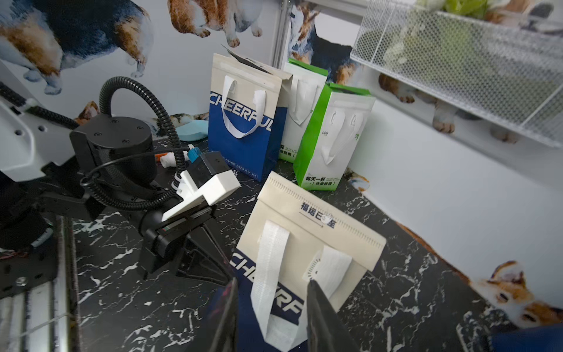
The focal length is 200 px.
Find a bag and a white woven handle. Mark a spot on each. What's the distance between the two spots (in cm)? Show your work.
Bag: at (343, 109), depth ≈ 44.8 cm
White woven handle: at (259, 100), depth ≈ 44.4 cm
Difference in the image plane ≈ 19.2 cm
Depth difference = 44.8 − 44.4 = 0.4 cm
Total distance = √(difference in the image plane² + depth difference²) = √(19.2² + 0.4²) = 19.2 cm
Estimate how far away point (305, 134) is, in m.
0.553
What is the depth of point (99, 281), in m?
0.341
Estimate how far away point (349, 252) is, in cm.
16.9
